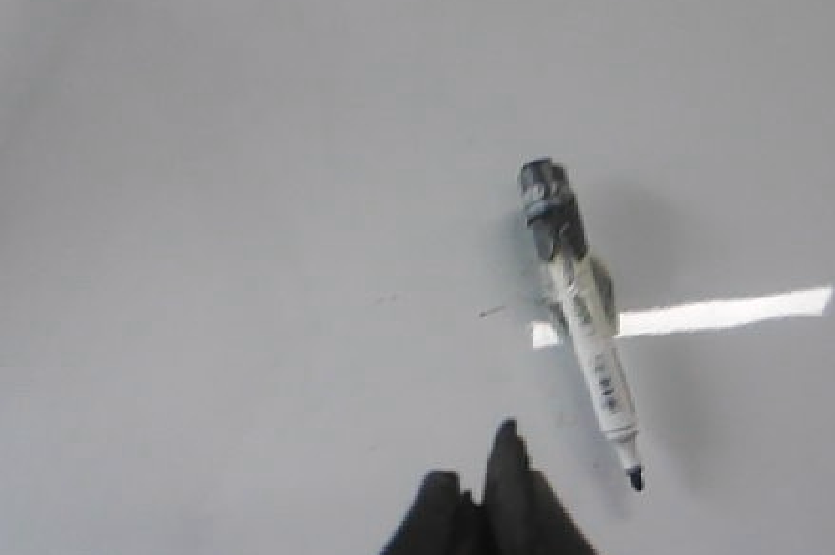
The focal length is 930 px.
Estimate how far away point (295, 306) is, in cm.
39.1
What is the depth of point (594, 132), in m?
0.397
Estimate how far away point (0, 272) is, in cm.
39.2
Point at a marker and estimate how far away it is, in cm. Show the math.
Pixel: (577, 280)
Opposite edges: (529, 162), (636, 438)
Size in pixels = sqrt((636 - 529)^2 + (438 - 162)^2) = 296 px
True size: about 11.7 cm
Depth = focal length * true size / size in pixels = 930 * 11.7 / 296 = 36.8 cm
